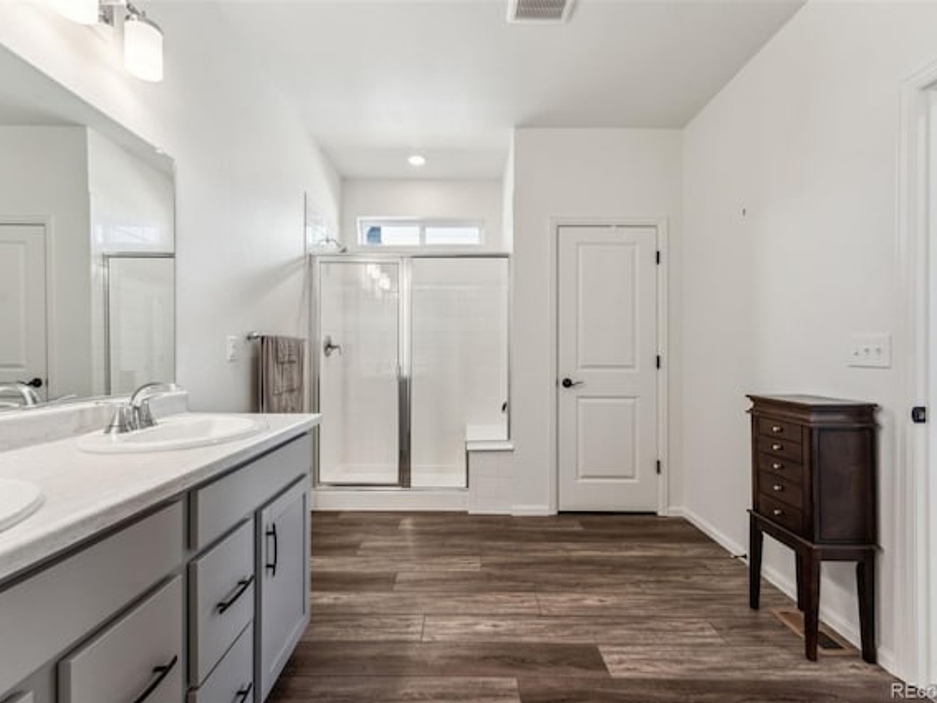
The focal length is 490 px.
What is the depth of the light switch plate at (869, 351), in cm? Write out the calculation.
Opposite edges: (848, 351), (891, 351)
True size ≈ 16.2 cm
Size in the image = 891 − 848 = 43 px
Distance from the camera = focal length × true size / size in the image = 490 × 16.2 / 43 = 184.6 cm
